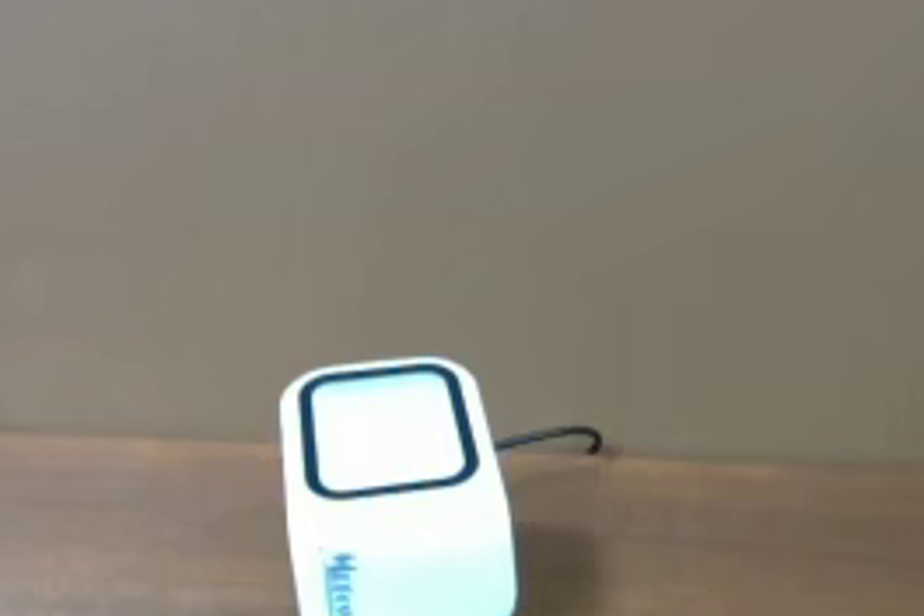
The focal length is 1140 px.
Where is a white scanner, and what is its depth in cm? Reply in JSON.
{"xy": [397, 502], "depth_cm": 46.8}
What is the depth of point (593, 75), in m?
0.57
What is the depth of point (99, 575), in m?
0.55
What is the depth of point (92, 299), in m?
0.67
